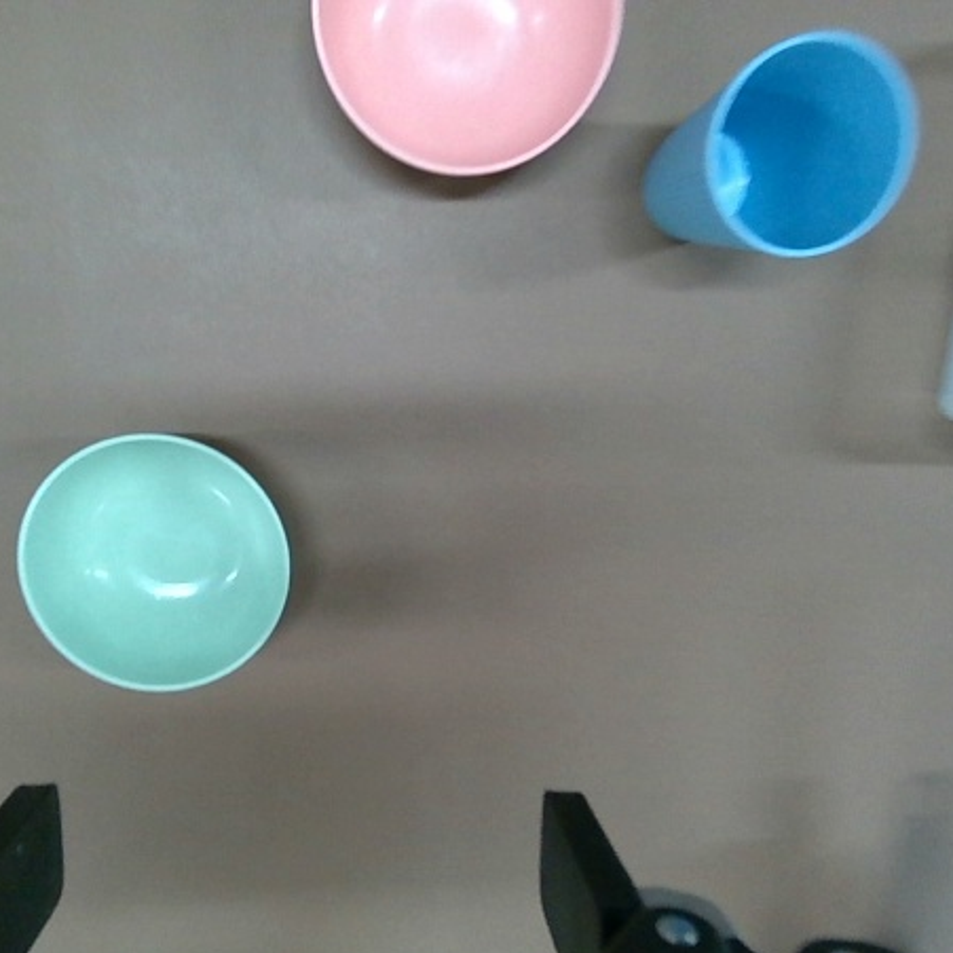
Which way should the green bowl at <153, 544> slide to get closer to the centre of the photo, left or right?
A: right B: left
A
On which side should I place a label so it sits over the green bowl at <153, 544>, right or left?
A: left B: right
A
